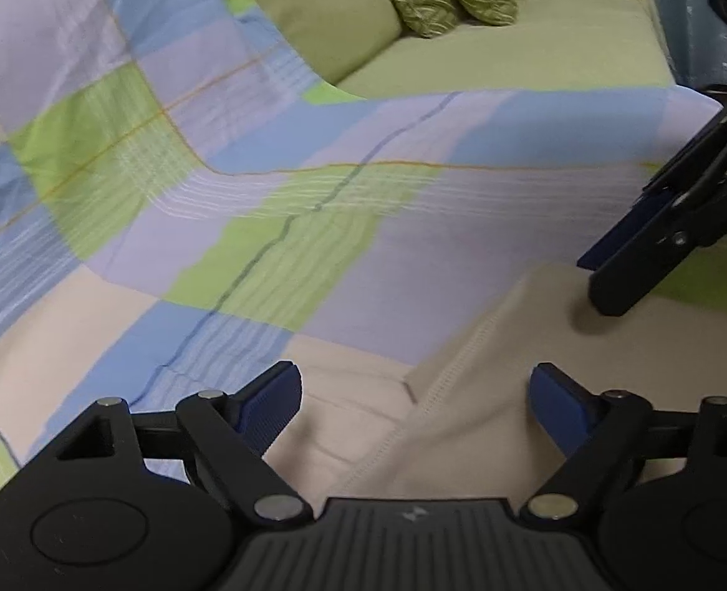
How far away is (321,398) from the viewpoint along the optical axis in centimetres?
20.7

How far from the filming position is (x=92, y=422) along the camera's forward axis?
0.087 m

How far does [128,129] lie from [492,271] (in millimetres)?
407

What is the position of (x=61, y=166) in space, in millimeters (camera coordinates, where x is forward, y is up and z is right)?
(375, 117, -298)

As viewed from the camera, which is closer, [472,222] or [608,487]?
[608,487]

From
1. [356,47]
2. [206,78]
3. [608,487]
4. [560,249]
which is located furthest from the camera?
[356,47]

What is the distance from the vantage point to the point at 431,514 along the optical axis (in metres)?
0.062

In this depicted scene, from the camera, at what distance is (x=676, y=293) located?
17.3 centimetres

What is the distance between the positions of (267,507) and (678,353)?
0.505 ft

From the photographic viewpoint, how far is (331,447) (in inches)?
7.31

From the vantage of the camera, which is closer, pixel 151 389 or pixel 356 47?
pixel 151 389

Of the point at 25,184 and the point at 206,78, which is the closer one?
the point at 25,184

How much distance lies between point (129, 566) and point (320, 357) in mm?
181

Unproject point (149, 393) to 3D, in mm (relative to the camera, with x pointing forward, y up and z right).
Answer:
(248, -57, -125)

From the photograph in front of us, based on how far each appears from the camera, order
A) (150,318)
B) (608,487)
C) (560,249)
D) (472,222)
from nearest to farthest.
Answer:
(608,487) < (560,249) < (472,222) < (150,318)

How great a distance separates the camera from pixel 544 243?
0.236m

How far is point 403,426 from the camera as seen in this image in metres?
0.168

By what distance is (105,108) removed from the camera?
1.331 ft

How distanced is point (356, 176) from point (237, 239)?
0.103 m

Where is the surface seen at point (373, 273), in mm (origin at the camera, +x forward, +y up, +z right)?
(262, 12, 5)

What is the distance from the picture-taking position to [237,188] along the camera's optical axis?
1.401 feet

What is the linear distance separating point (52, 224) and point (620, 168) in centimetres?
47.7
